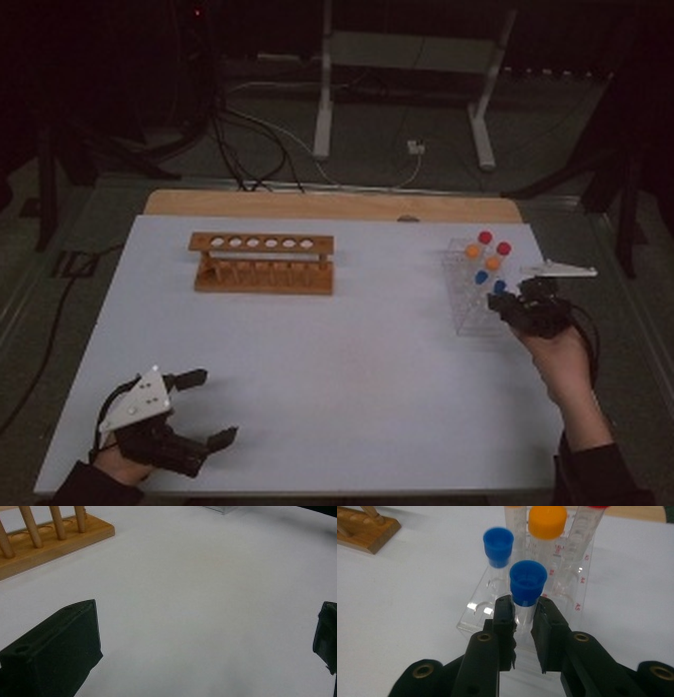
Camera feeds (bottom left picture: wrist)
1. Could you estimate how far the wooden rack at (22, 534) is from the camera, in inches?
11.1 in or so.
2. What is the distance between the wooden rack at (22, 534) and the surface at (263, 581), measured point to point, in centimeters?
Estimated: 30.6 cm.
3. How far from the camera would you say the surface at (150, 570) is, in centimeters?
I'd estimate 27.2 cm.
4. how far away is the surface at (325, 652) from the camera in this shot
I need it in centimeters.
I'd estimate 7.7 cm.
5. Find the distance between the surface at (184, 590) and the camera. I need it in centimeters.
The depth is 24.6 cm.
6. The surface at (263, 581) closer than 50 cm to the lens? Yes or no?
Yes
